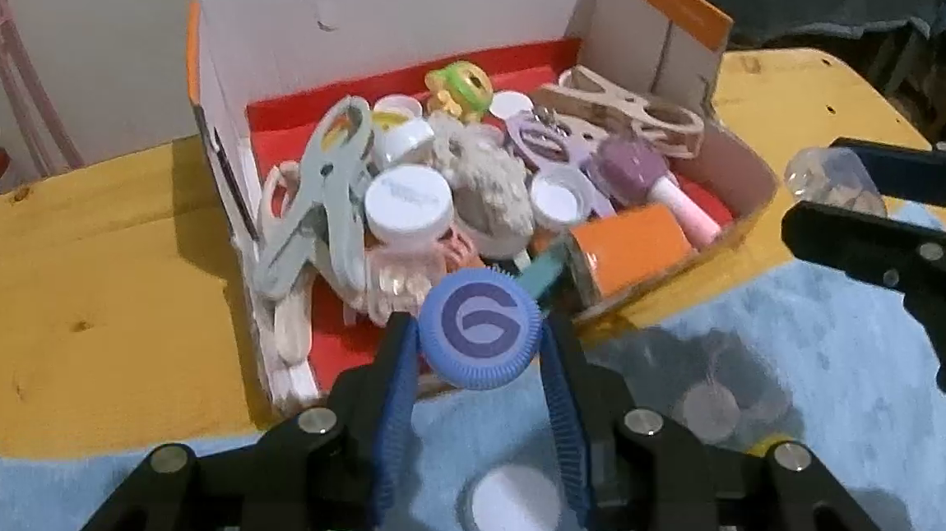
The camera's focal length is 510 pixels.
If this picture were projected onto a translucent screen, which side would the towel at x=822, y=357 be on for someone watching from behind it: left or right?
left
Which way should the camera pan to push the cardboard box at x=292, y=42 further from the centre of the view, right or left?
right
In a vertically flipped version of this photo, is the towel at x=822, y=357 on the right or left?
right
